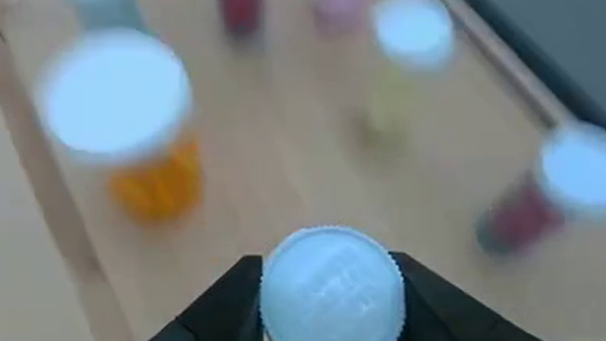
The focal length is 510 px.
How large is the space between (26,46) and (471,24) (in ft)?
0.75

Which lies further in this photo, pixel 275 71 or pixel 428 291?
pixel 275 71

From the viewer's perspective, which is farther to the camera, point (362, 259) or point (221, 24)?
point (221, 24)

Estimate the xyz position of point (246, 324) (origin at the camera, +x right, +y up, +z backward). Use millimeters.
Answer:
(-9, -25, -81)

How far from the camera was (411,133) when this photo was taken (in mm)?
230

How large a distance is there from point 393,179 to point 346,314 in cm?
14.0

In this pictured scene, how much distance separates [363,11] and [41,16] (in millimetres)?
164

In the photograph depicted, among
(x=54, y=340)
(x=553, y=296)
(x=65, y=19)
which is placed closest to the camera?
(x=553, y=296)

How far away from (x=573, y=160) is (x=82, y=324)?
214 millimetres

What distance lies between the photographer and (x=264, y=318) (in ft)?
0.29

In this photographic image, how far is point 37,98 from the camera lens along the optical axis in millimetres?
234

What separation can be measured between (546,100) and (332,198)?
12.8 centimetres

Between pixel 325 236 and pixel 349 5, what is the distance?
173 millimetres

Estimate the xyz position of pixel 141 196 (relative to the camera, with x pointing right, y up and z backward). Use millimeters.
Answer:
(-58, -9, -178)

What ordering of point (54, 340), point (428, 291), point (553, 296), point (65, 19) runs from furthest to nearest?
point (65, 19)
point (54, 340)
point (553, 296)
point (428, 291)

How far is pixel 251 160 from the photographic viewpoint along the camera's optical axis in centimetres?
22.4

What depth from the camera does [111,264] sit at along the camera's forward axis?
0.658 feet

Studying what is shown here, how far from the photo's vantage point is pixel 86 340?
22.9cm

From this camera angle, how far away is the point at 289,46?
253 millimetres

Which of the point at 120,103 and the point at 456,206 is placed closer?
the point at 120,103

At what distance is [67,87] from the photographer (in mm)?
159

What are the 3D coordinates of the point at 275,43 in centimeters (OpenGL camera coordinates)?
(-1.4, 6.2, -25.4)

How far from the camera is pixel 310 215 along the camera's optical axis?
0.21 m
